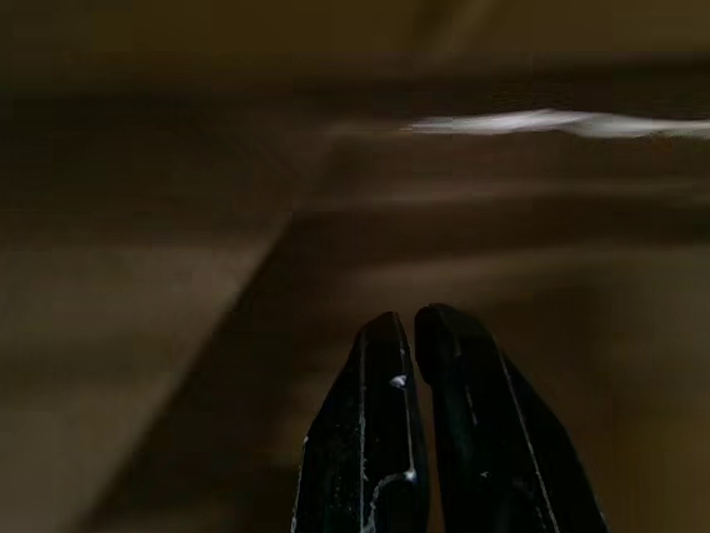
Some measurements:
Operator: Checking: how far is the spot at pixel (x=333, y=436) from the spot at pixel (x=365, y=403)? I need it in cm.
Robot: approx. 0.7 cm
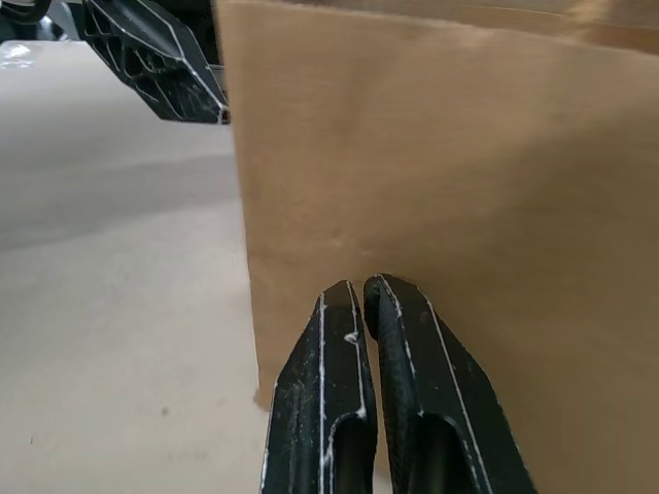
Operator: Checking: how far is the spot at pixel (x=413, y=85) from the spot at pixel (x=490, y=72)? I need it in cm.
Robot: approx. 1.3 cm
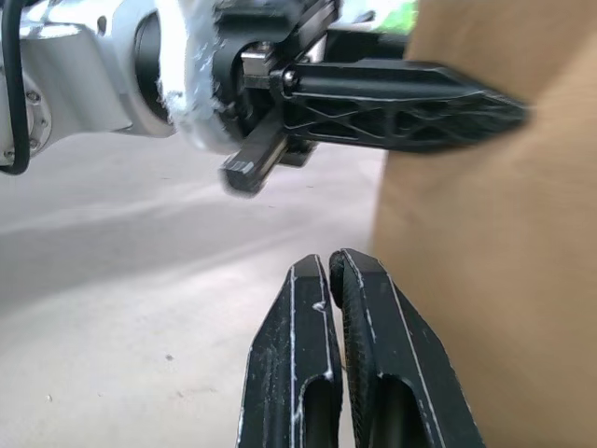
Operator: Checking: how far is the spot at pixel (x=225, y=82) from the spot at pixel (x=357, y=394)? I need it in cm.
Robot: approx. 10.4 cm
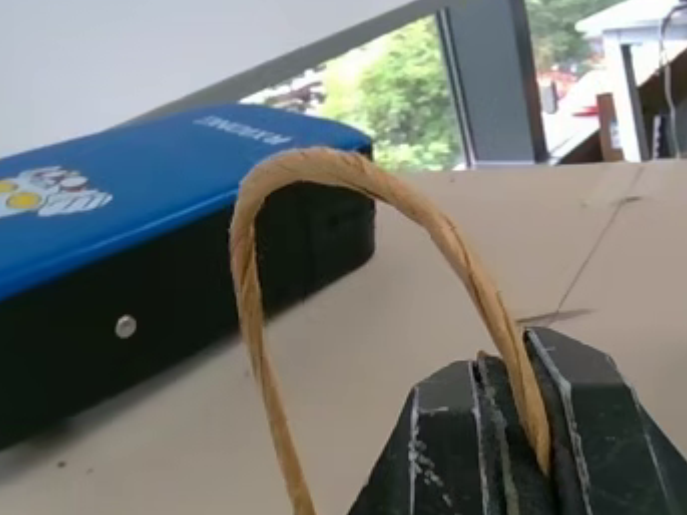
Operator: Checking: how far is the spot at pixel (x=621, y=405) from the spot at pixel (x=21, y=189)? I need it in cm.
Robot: approx. 50.8 cm
